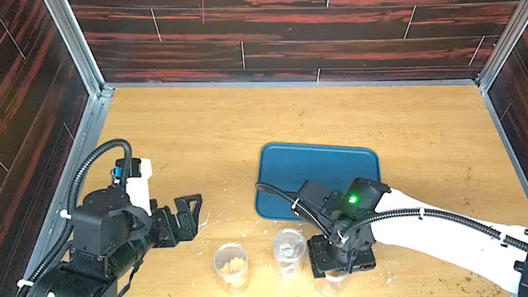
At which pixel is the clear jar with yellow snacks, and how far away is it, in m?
(230, 259), 0.819 m
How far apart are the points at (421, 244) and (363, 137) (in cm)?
60.5
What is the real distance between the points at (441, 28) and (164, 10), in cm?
73.5
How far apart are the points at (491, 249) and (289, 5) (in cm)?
74.7
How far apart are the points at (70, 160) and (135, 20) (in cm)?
42.3
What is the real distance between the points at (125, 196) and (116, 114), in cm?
70.1
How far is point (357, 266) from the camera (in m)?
0.698
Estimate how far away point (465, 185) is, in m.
1.008
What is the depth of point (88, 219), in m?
0.482
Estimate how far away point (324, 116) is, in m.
1.149
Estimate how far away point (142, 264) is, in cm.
59.8
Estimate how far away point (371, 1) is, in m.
1.004
